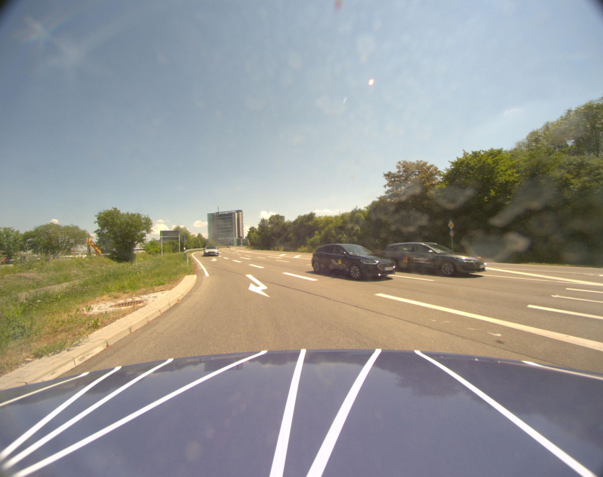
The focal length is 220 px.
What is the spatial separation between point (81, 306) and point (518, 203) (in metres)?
25.2

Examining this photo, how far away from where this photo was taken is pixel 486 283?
8.35 meters

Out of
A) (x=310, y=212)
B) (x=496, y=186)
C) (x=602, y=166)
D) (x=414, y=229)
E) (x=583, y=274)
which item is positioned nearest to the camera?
(x=583, y=274)

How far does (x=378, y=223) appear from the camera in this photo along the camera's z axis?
1130 inches

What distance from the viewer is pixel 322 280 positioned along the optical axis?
9.78 metres

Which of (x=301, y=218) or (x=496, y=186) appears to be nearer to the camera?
(x=496, y=186)

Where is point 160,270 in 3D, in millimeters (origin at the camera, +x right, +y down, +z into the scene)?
(-9071, 2077, 14404)

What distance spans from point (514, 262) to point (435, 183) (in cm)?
1051

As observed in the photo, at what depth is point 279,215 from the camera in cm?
6727

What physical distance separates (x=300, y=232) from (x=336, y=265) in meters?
38.8

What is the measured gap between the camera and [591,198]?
13.7 meters

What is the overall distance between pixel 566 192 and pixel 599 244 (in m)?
3.92

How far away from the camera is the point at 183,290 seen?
741 cm

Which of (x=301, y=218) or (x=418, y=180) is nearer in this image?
(x=418, y=180)

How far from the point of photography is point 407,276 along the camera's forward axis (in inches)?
408

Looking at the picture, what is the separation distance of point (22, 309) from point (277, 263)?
1330 cm

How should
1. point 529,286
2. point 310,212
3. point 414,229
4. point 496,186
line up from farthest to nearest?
point 310,212 > point 414,229 > point 496,186 > point 529,286

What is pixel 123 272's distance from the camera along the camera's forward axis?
10548 millimetres

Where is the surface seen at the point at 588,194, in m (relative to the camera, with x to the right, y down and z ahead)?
(18.06, -2.76, 13.72)

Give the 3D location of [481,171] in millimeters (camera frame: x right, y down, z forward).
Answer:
(15090, -5607, 18391)

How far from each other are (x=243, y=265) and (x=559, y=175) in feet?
78.5

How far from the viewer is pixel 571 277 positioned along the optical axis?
940 centimetres

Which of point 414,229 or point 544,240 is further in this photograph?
point 414,229
